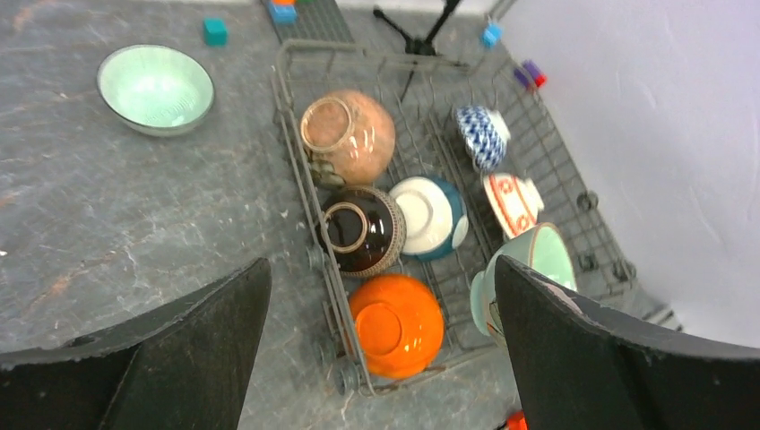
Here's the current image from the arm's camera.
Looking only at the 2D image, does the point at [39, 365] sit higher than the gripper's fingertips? No
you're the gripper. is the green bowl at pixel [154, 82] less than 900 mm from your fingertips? Yes
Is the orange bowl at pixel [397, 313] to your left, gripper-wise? No
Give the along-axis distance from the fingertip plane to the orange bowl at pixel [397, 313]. 9.3 cm
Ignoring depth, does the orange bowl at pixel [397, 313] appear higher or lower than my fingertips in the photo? Lower
